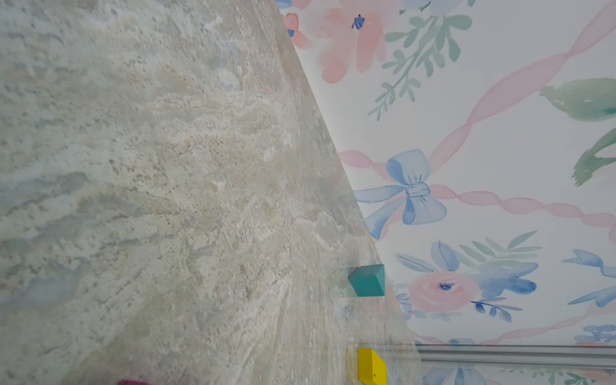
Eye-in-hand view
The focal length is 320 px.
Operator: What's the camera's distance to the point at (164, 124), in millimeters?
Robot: 138
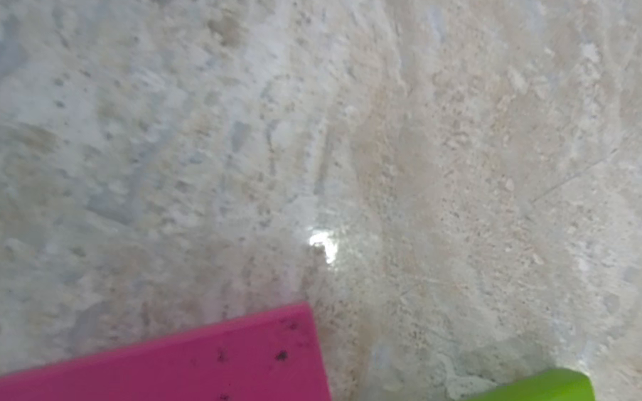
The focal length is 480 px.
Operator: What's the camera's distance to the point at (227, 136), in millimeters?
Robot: 113
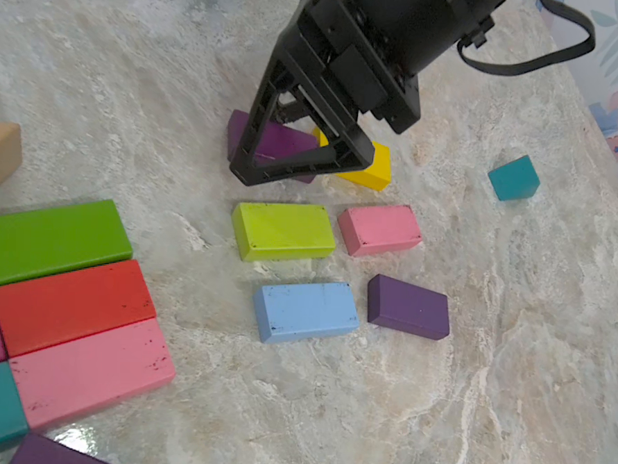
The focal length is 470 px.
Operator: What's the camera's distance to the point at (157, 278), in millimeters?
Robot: 255
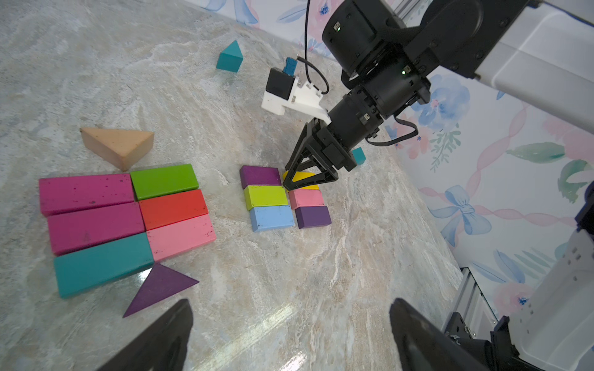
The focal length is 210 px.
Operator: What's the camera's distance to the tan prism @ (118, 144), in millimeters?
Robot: 199
